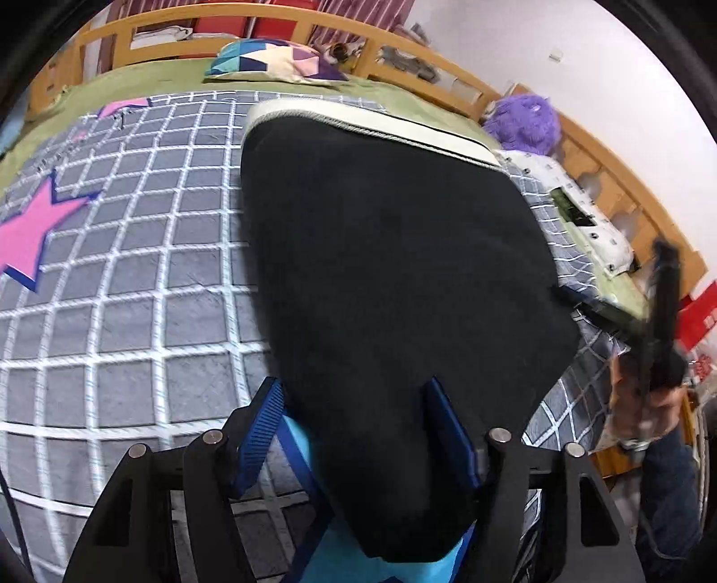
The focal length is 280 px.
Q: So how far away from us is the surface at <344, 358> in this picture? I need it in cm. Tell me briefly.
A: Approximately 11.2 cm.
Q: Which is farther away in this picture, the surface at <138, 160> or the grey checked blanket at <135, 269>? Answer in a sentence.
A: The surface at <138, 160> is further.
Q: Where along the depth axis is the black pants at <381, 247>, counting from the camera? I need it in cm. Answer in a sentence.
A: That's 14.7 cm.
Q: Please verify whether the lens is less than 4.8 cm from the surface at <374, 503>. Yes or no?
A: No.
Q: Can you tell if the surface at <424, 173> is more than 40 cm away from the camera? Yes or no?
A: No.
